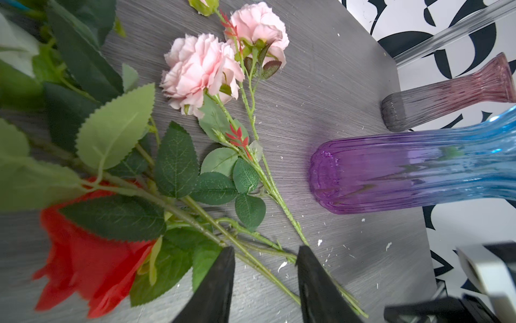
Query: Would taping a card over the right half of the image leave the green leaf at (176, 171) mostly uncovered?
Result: yes
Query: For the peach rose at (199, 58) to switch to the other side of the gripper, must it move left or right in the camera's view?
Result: right
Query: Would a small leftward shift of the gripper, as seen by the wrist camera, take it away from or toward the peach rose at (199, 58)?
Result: toward
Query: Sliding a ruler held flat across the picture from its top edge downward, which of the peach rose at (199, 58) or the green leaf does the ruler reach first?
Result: the peach rose
